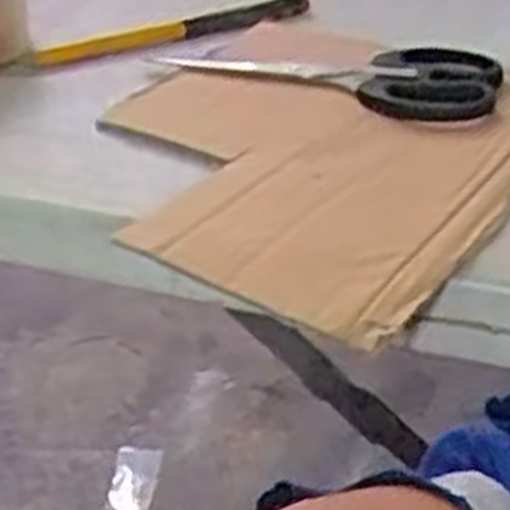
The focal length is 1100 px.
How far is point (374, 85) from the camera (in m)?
0.56
